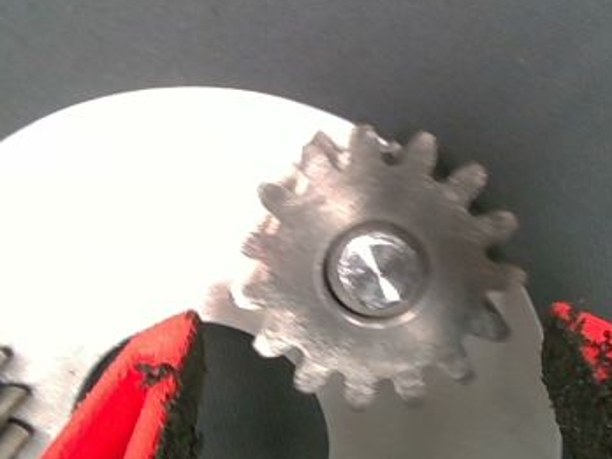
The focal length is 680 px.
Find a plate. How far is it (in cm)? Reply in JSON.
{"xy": [64, 211], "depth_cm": 12.5}
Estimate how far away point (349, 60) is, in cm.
12.8
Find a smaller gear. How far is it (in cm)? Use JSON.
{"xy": [380, 268], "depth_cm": 9.3}
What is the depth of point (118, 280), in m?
0.126
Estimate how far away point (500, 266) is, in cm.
9.3
